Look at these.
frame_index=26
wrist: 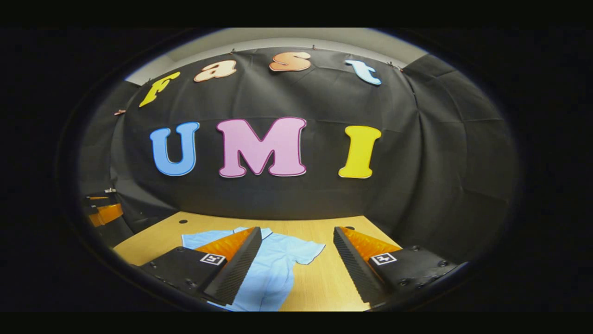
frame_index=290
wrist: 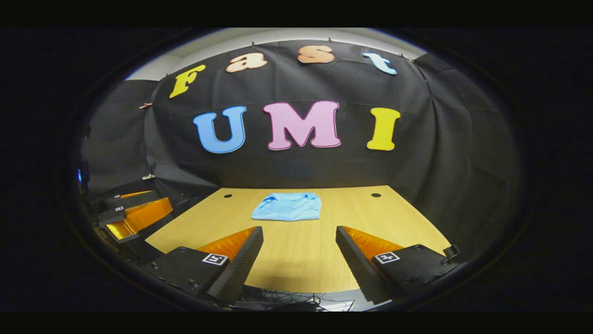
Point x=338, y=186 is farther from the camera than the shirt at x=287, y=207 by 16.3 cm.
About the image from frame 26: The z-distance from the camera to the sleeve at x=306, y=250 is 47.5 cm.
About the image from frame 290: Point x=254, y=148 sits 72.5 cm from the camera.
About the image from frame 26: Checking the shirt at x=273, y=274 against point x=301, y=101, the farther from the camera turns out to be point x=301, y=101.
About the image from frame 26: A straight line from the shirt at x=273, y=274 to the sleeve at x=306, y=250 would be 18.4 cm long.
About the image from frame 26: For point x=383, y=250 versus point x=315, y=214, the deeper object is point x=315, y=214.
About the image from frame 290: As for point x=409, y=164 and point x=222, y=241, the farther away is point x=409, y=164.
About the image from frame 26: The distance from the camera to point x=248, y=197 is 63.7 cm.
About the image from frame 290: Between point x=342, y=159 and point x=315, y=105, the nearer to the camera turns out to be point x=315, y=105.
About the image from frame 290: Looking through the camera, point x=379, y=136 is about 64.7 cm away.
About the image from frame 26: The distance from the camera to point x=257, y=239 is 12.9 cm.
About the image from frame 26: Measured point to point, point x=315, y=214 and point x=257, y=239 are 61.9 cm apart.
